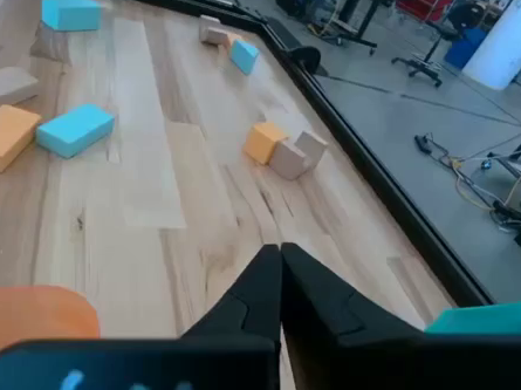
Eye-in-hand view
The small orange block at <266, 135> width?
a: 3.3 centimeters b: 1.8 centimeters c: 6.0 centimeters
a
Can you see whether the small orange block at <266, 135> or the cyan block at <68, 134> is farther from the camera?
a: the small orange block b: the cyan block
a
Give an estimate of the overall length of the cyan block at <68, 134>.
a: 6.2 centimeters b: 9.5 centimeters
a
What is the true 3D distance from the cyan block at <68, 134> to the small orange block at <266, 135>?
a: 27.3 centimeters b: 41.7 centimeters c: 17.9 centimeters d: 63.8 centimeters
c
